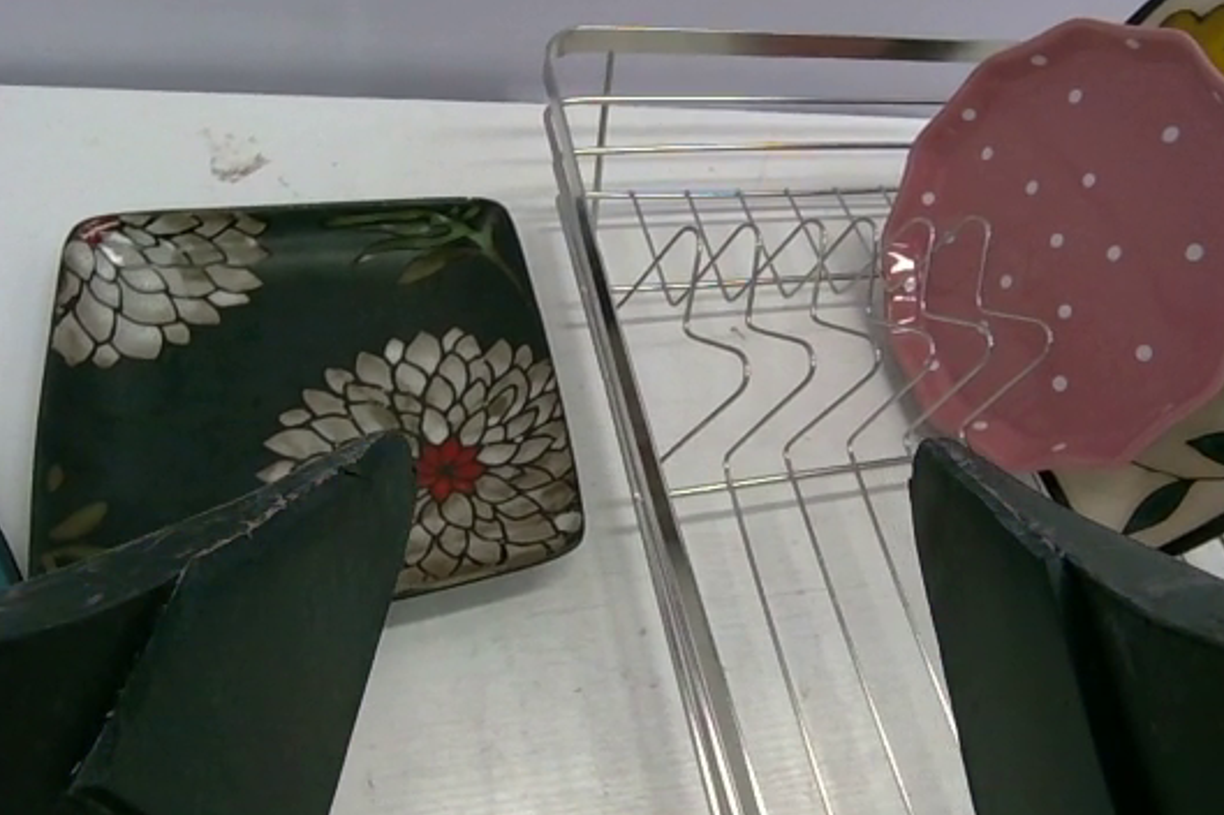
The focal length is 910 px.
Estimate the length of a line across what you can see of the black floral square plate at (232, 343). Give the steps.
Actual size: about 19.6 cm
Edge pixels: (41, 413), (559, 391)
Size in pixels = sqrt((559 - 41)^2 + (413 - 391)^2) = 518 px
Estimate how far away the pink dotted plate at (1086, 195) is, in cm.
39.1
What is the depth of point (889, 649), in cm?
38.7
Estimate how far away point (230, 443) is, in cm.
36.2
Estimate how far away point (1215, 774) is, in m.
0.063
